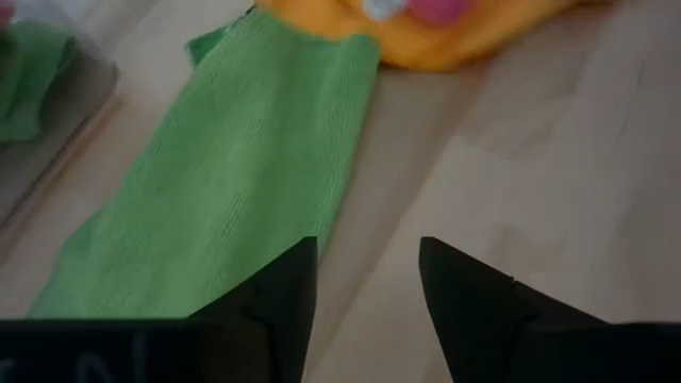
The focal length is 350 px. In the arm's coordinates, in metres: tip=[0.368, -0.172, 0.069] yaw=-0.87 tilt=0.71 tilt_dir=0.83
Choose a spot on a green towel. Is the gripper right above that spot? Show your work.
Green towel: at (36, 47)
Spot straight below the gripper: (379, 282)
Gap right in the image ≈ -0.237 m
Gap up in the image ≈ 0.164 m
Image right, in the arm's axes = (cos(yaw), sin(yaw)) = (cos(-0.87), sin(-0.87)) = (0.645, -0.764)
Image up, in the arm's axes = (-sin(yaw), cos(yaw)) = (0.764, 0.645)
Move = gap right · image right + gap up · image up = -0.237 · (0.645, -0.764) + 0.164 · (0.764, 0.645) = (-0.028, 0.287) m
New position = tip + move = (0.368, -0.172) + (-0.028, 0.287) = (0.340, 0.115) m
Length of the move = √((-0.028)² + 0.287²) = 0.288 m
Lined up (within 0.02 m)? 0.288 ≥ 0.02, so no
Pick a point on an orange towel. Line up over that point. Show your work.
Orange towel: at (421, 47)
Spot straight below the gripper: (379, 282)
Gap right in the image ≈ 0.032 m
Gap up in the image ≈ 0.140 m
Image right, in the arm's axes = (cos(yaw), sin(yaw)) = (cos(-0.87), sin(-0.87)) = (0.645, -0.764)
Image up, in the arm's axes = (-sin(yaw), cos(yaw)) = (0.764, 0.645)
Move = gap right · image right + gap up · image up = 0.032 · (0.645, -0.764) + 0.140 · (0.764, 0.645) = (0.128, 0.066) m
New position = tip + move = (0.368, -0.172) + (0.128, 0.066) = (0.496, -0.106) m
Length of the move = √(0.128² + 0.066²) = 0.144 m
Already lined up (within 0.02 m)? 0.144 ≥ 0.02, so no
